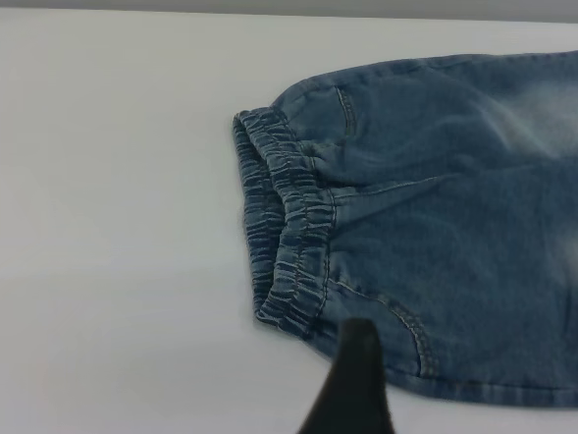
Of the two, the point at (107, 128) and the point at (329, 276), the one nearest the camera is the point at (329, 276).
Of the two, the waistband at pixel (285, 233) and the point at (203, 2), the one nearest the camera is the waistband at pixel (285, 233).
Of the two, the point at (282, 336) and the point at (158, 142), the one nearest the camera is the point at (282, 336).
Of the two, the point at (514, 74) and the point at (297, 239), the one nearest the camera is the point at (297, 239).
